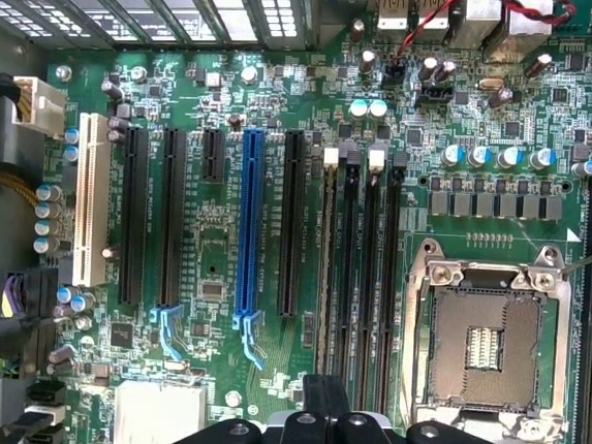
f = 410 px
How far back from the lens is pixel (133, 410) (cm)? 20.0 centimeters
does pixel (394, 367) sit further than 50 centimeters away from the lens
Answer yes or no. no
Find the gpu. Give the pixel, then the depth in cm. This photo doesn't show any gpu.
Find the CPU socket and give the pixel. (484, 338)
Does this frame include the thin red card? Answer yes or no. no
